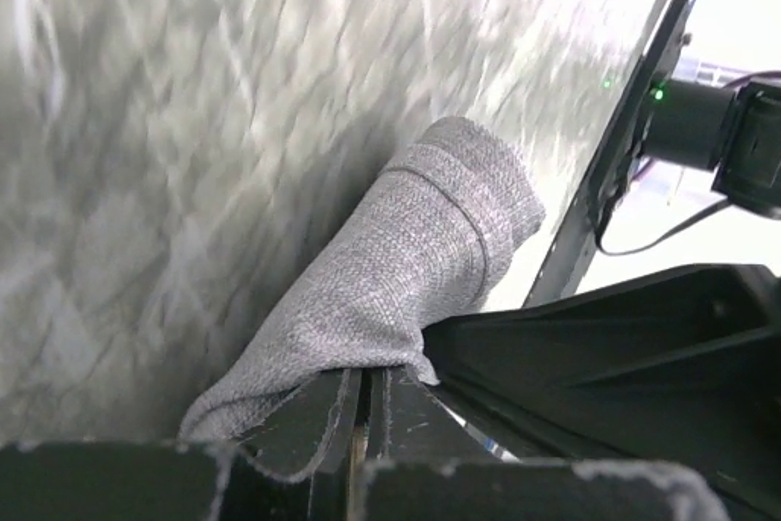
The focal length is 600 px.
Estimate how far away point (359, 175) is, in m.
0.170
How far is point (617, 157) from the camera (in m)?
0.434
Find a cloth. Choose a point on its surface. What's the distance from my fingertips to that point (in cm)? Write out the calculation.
Where the fingertips would meet: pixel (375, 343), depth ≈ 14.9 cm
Cloth: pixel (436, 230), depth ≈ 13.8 cm
Forward = object depth - fingertip depth = 13.8 - 14.9 = -1.1 cm
Right of the fingertips ≈ 1.5 cm
Down from the fingertips ≈ -2.8 cm
Distance = √(forward² + right² + down²) = √((-1.1)² + 1.5² + (-2.8)²) = 3.4 cm
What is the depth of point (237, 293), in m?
0.143
